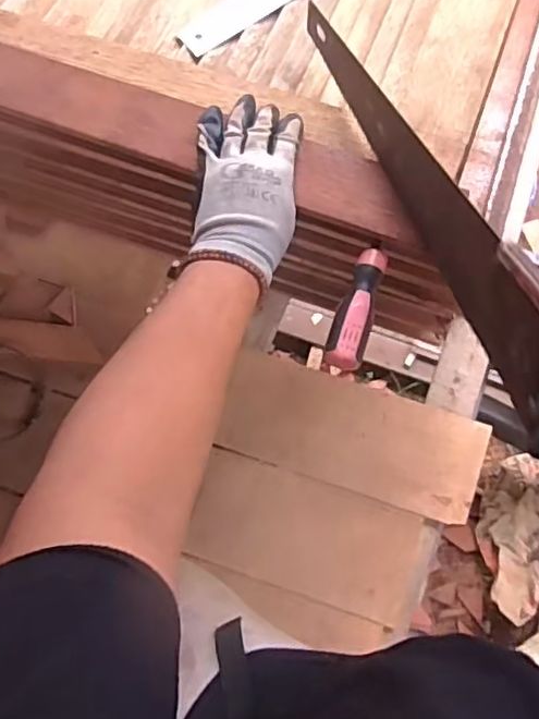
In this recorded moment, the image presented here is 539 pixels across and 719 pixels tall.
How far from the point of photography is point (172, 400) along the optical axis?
355mm

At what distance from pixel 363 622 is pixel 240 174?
863mm

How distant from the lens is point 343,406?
1162 millimetres

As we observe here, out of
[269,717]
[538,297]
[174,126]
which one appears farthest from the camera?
[174,126]

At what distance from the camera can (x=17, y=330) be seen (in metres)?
1.278

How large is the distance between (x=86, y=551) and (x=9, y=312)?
1.126m

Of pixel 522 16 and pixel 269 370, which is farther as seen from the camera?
pixel 269 370

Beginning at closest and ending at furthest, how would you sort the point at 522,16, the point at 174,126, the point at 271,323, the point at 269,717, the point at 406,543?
1. the point at 269,717
2. the point at 174,126
3. the point at 522,16
4. the point at 406,543
5. the point at 271,323

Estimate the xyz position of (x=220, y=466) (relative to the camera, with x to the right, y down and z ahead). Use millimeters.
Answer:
(-85, 185, 1162)

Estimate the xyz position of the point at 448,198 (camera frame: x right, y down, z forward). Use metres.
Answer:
(0.128, -0.114, 0.431)

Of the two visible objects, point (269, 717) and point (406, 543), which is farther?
point (406, 543)

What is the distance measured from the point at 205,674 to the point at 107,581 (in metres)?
0.347

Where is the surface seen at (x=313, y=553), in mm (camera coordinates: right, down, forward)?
(78, 329, 1143)

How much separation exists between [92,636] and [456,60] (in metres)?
0.534

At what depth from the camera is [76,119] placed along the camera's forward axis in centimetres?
55.1

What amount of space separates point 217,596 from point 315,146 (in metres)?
0.436

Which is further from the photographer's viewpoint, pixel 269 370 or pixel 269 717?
pixel 269 370

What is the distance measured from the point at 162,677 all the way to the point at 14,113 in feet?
1.658

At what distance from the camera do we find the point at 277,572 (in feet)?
3.740

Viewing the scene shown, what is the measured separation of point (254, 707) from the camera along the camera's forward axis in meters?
0.498

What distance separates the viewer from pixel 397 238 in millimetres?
497

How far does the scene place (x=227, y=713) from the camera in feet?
1.662

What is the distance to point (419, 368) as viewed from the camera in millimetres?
1799
